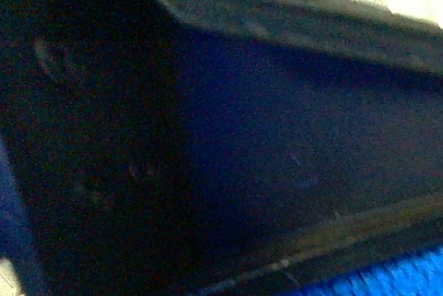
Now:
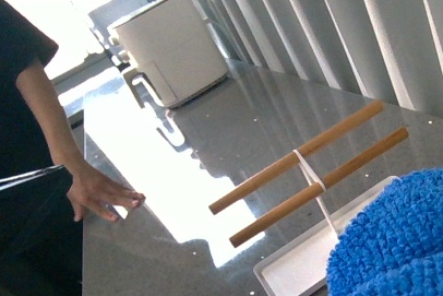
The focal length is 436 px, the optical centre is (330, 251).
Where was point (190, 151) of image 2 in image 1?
hidden
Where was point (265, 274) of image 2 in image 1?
out of view
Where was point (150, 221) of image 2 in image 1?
hidden
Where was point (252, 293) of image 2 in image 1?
out of view
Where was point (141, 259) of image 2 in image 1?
hidden
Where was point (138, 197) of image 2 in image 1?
hidden
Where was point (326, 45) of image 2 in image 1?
hidden
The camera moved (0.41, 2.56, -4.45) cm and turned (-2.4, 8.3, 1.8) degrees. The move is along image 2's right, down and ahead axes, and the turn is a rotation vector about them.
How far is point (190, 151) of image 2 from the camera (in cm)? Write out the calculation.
Same point in image 1: hidden, so can't triangulate
Estimated depth: about 113.2 cm
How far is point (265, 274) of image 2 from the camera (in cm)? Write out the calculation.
Same point in image 1: out of view, so can't triangulate
Estimated depth: about 60.0 cm
